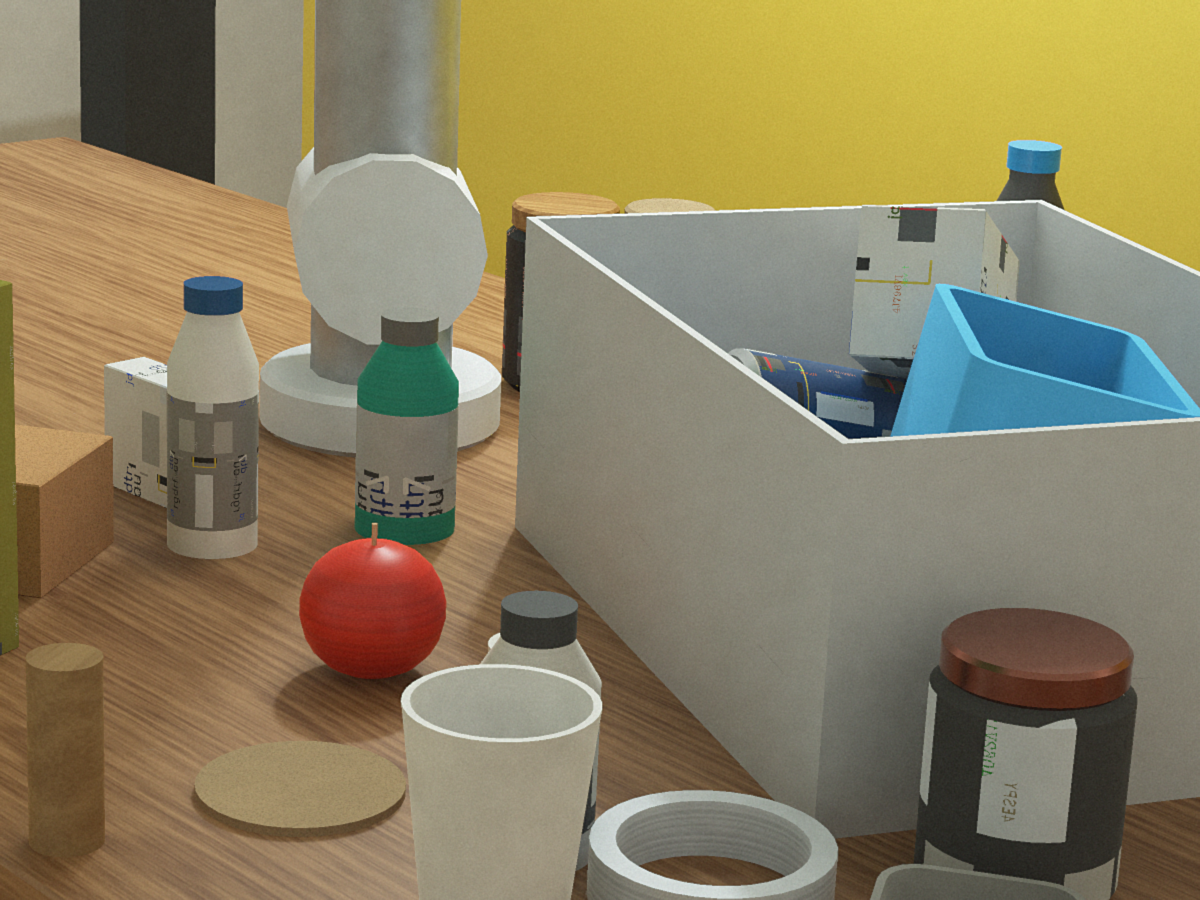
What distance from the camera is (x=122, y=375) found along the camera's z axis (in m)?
1.501

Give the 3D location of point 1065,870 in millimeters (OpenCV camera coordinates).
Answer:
(178, 160, 1061)

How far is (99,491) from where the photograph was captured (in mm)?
1414

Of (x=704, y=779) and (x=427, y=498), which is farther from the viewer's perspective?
(x=427, y=498)

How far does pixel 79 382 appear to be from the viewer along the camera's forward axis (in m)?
1.717

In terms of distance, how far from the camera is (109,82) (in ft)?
12.927

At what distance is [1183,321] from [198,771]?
55.3 cm

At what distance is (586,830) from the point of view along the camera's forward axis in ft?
3.605

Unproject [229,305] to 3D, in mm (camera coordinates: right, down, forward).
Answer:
(-186, -73, 1396)

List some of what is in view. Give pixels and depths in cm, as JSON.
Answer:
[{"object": "jar", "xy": [1028, 749], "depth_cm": 104.5}, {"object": "bottle", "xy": [407, 433], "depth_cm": 144.0}]

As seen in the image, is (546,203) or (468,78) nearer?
(546,203)

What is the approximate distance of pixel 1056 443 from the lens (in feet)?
3.666

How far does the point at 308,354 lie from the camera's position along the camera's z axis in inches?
65.84

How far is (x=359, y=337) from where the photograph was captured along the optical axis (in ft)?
5.192

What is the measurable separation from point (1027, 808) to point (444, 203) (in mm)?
634

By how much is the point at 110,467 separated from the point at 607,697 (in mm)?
315

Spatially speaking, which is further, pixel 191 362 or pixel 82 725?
pixel 191 362

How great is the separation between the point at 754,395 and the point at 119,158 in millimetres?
1306
